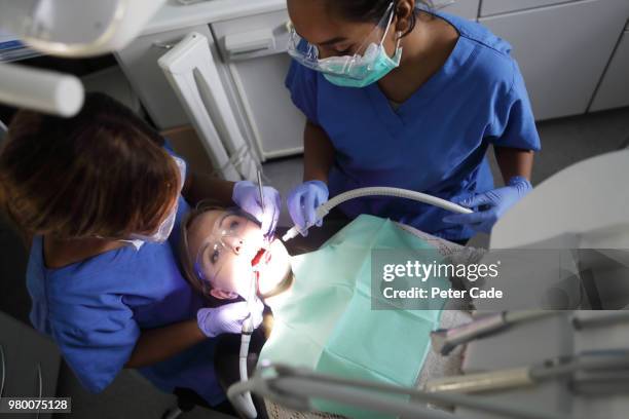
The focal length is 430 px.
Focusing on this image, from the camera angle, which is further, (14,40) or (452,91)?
(14,40)

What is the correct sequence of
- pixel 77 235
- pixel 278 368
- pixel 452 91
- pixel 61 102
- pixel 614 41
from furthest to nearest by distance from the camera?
1. pixel 614 41
2. pixel 452 91
3. pixel 77 235
4. pixel 278 368
5. pixel 61 102

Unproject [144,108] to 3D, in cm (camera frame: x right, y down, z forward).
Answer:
(-83, -50, 209)

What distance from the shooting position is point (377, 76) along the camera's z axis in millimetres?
1077

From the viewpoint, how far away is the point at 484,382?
440 mm

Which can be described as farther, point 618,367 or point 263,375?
point 263,375

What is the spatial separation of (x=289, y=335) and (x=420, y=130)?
654mm

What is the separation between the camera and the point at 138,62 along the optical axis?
5.78 ft

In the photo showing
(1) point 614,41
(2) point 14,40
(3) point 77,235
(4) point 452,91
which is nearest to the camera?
(3) point 77,235

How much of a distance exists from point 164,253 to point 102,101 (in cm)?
47

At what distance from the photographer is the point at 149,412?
1914 millimetres

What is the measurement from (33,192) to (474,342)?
748 millimetres

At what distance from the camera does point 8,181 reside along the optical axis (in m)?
0.75

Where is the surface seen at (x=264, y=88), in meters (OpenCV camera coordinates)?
(-0.23, -0.57, 2.00)

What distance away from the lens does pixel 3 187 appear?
2.54ft

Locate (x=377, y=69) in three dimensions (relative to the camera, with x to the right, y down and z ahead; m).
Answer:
(0.16, -0.34, 1.05)

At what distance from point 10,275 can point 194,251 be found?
72.0 inches

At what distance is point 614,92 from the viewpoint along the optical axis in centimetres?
218

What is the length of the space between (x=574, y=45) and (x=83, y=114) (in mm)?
2019

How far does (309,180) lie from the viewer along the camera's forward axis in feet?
4.70

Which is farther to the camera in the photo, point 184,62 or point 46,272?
point 184,62

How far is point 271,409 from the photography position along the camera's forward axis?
937 millimetres

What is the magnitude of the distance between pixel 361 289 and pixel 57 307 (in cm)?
70
